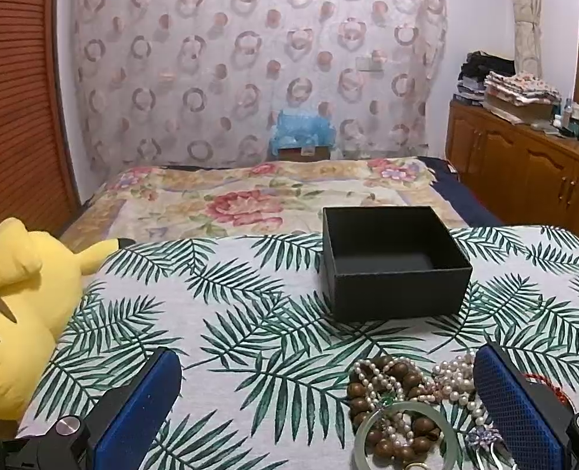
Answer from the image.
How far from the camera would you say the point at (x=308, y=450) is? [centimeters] 21.8 centimeters
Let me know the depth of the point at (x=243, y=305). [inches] 14.0 inches
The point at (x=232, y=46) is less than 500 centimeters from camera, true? Yes
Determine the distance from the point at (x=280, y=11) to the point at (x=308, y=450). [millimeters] 2175 millimeters
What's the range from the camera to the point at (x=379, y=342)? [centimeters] 30.4 centimeters
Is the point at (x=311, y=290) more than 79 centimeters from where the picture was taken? No
